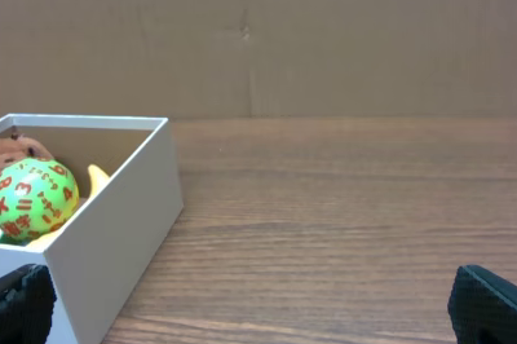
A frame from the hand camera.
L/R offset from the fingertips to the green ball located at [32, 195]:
left 160 millimetres
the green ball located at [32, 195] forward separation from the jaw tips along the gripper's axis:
192 millimetres
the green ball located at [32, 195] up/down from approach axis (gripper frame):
down 99 millimetres
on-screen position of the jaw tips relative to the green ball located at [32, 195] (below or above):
below
